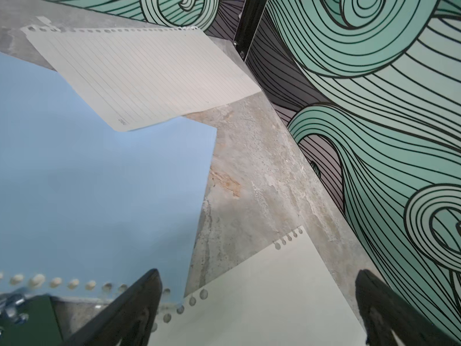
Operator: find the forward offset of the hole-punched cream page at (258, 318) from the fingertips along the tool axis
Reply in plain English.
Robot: The forward distance from the fingertips along the approach axis to the hole-punched cream page at (258, 318) is 3.7 centimeters.
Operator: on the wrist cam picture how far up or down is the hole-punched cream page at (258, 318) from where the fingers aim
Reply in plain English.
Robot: The up/down offset of the hole-punched cream page at (258, 318) from the tool axis, in the tool frame, is 9.8 centimeters down.
